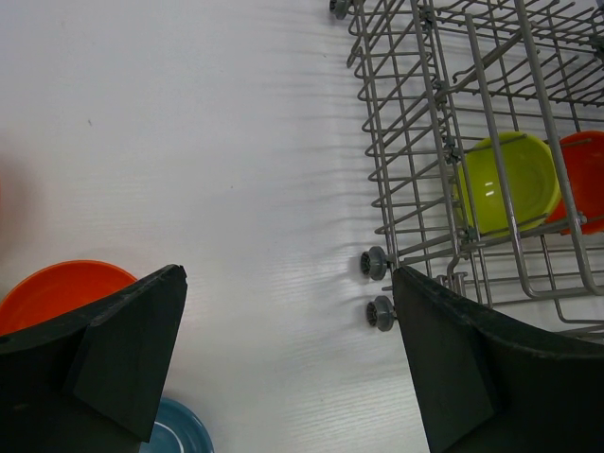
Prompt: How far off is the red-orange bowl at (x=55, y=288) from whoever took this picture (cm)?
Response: 29.0 cm.

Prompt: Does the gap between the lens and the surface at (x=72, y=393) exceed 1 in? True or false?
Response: True.

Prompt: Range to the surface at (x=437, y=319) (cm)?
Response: 10.1 cm.

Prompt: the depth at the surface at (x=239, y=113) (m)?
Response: 0.408 m.

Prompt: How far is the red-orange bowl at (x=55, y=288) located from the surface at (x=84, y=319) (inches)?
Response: 9.7 in.

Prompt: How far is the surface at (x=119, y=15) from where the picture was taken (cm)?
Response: 40.0 cm.

